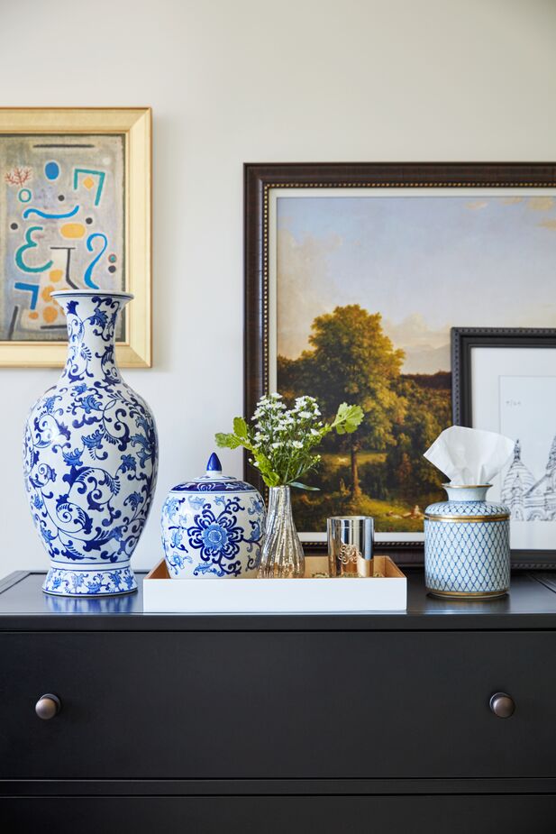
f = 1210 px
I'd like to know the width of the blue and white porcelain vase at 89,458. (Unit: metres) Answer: Around 0.19m
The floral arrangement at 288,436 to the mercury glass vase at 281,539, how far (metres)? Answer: Around 0.16m
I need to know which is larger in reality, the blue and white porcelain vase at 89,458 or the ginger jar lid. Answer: The blue and white porcelain vase
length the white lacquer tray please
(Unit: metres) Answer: Around 0.35m
